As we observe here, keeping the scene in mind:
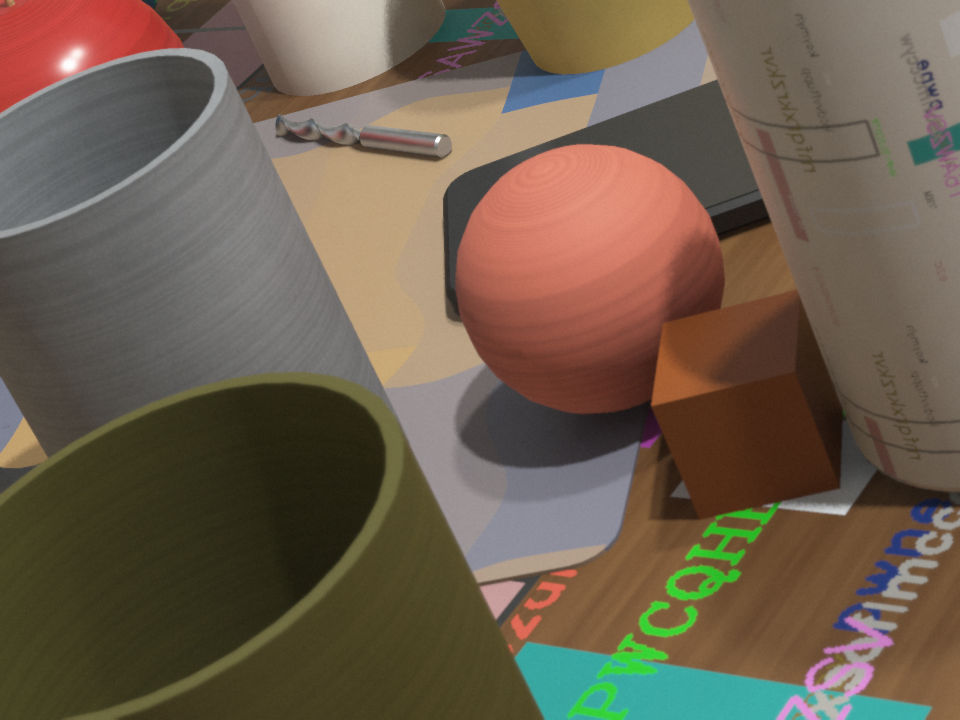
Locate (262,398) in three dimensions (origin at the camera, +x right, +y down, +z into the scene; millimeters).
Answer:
(-38, 7, 437)

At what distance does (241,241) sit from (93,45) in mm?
203

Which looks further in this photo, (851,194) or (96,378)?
(96,378)

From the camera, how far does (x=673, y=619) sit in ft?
1.628

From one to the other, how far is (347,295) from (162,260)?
0.146m

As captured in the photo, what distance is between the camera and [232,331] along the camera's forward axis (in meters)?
0.529

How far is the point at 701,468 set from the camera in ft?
1.681

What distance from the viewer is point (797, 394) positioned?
0.499m

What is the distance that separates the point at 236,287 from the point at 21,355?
1.89 inches

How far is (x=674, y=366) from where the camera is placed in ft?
1.687

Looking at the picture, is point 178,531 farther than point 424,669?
Yes

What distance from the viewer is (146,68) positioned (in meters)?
0.565

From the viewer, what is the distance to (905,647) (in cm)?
46.3

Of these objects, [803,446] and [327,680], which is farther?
[803,446]

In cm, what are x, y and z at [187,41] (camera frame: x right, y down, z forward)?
(-10.0, -10.9, 86.0)

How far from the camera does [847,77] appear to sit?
0.439 m

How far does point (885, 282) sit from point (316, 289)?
0.141 m
